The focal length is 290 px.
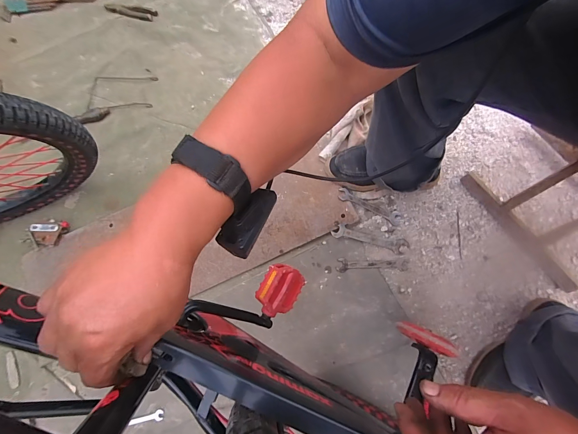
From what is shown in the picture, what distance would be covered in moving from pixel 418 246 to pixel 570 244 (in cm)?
33.2

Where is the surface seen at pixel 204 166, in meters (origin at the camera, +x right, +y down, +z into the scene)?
(-0.062, -0.037, 0.216)

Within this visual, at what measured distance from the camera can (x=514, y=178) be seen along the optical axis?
27.90 inches

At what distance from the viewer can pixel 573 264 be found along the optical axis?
2.121 feet

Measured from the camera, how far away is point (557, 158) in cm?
70.8

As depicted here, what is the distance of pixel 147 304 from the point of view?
212mm

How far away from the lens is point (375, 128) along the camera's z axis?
490mm

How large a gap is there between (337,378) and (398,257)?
28.5cm

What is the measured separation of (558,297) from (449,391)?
23.71 inches

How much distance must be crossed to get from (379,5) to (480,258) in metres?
0.644

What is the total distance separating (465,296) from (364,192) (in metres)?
0.318

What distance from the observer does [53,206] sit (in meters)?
0.707

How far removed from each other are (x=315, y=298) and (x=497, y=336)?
0.390 meters

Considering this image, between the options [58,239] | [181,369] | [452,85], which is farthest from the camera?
[58,239]

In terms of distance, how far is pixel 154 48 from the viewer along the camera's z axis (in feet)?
2.810

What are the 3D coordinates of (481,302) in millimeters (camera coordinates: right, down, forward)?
(419, 185, 639)

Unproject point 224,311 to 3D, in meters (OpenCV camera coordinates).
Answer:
(-0.088, 0.129, 0.402)

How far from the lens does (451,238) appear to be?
2.182 feet

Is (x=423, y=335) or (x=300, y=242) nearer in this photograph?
(x=423, y=335)

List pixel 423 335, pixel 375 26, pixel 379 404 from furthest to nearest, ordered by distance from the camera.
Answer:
pixel 379 404 > pixel 423 335 > pixel 375 26

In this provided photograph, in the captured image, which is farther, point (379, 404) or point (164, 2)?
point (164, 2)

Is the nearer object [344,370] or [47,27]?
[344,370]

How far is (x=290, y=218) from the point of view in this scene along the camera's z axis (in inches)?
26.73
